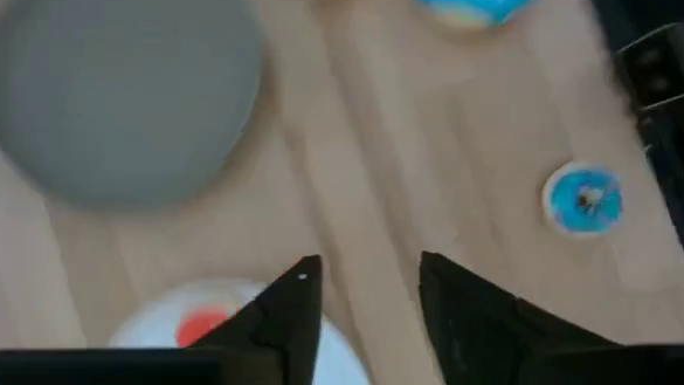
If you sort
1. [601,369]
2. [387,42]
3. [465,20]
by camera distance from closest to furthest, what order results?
[601,369], [465,20], [387,42]

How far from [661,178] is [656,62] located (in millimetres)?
81

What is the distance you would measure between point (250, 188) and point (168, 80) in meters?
0.10

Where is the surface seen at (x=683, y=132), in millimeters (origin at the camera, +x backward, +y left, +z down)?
(-251, -223, -39)

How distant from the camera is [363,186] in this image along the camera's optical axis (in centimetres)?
27.2

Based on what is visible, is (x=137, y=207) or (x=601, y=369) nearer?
(x=601, y=369)

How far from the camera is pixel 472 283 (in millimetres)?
82

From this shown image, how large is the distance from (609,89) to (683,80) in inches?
1.89

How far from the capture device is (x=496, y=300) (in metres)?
0.07

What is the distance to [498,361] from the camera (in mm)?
64

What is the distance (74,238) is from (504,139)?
32.5 cm

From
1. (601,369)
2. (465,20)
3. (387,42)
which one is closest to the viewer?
(601,369)

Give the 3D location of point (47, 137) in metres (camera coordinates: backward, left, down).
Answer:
(-0.273, 0.219, -0.041)

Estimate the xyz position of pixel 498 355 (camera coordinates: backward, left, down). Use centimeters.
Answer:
(-6.4, -2.6, 2.8)

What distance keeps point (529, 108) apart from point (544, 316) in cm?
24.0

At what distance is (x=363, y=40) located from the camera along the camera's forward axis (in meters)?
0.28

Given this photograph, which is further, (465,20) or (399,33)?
(399,33)

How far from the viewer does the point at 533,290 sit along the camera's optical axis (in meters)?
0.26

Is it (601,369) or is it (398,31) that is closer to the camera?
(601,369)

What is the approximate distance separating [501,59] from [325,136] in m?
0.14

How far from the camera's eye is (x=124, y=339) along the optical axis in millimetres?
253

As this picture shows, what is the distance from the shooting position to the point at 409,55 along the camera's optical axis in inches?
10.94

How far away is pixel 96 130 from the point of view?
280 mm
